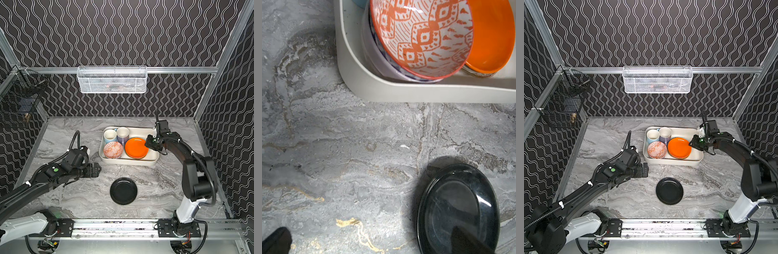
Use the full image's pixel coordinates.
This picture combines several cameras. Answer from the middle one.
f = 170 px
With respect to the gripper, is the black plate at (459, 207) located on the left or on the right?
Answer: For the black plate at (459, 207), it's right.
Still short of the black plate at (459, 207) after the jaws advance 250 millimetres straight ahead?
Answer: no
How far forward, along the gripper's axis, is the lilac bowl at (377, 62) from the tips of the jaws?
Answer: 125 millimetres or so.
